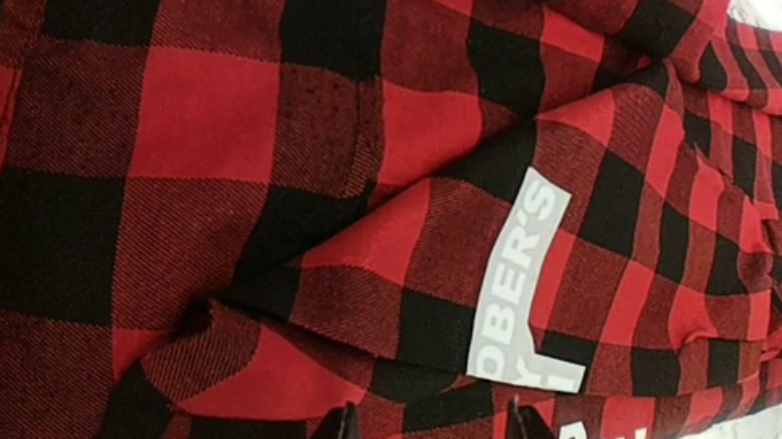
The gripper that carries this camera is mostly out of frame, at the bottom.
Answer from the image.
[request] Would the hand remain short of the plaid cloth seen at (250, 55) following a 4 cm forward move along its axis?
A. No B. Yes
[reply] B.
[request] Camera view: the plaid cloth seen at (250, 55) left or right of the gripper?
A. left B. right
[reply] A.
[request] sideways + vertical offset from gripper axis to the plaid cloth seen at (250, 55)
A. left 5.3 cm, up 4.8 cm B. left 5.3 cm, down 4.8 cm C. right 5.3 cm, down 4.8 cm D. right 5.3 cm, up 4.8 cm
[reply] A.
